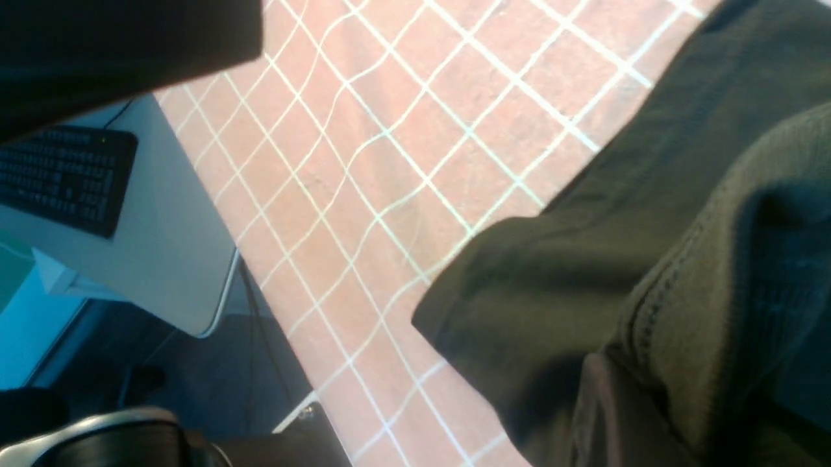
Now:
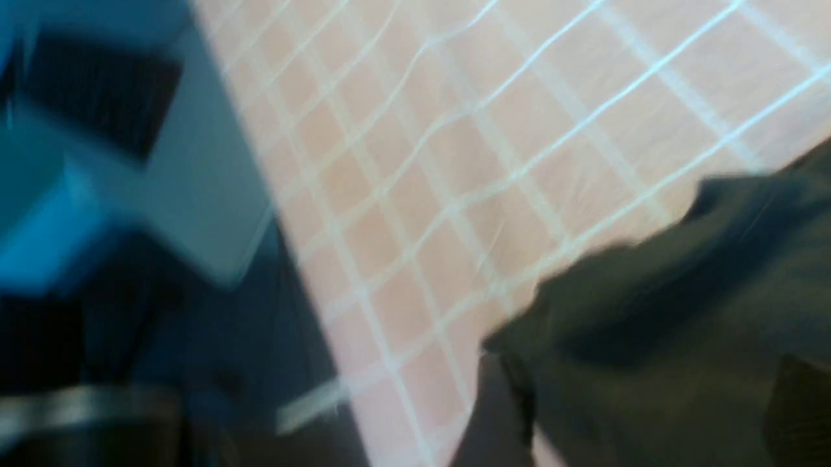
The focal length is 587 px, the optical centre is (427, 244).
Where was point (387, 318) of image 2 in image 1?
[339, 316]
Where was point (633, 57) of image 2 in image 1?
[499, 74]
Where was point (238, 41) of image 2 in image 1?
[188, 106]
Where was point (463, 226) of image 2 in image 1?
[390, 229]
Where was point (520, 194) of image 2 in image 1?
[430, 195]
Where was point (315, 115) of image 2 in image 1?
[260, 159]
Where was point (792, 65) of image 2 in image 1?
[609, 64]
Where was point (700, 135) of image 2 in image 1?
[551, 128]
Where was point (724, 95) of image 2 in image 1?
[565, 94]
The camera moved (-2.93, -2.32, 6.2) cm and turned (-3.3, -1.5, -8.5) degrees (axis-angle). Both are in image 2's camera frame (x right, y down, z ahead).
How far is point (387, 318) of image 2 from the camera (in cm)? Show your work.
In image 1: (339, 316)
Lens distortion: small
Without the rotation = (339, 316) rotated by (3.3, 1.5, 8.5) degrees = (348, 269)
Disparity in y = 269 - 318 = -49 px
Pixels from centre = 269 - 244 = 25 px
Depth = (focal length * move down - pixels from centre * move ahead) / disparity = (587 * (-2.32) - 25 * 6.2) / (-49) = (-1361.84 - 155) / (-49) = -1516.84 / (-49) = 31.0 cm
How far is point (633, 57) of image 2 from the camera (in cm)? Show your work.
In image 1: (499, 74)
Lens distortion: small
Without the rotation = (499, 74) rotated by (3.3, 1.5, 8.5) degrees = (544, 50)
Disparity in x = 544 - 633 = -89 px
Pixels from centre = 544 - 427 = 117 px
Depth = (focal length * move right - pixels from centre * move ahead) / disparity = (587 * (-2.93) - 117 * 6.2) / (-89) = (-1719.91 - 725.4) / (-89) = -2445.31 / (-89) = 27.5 cm
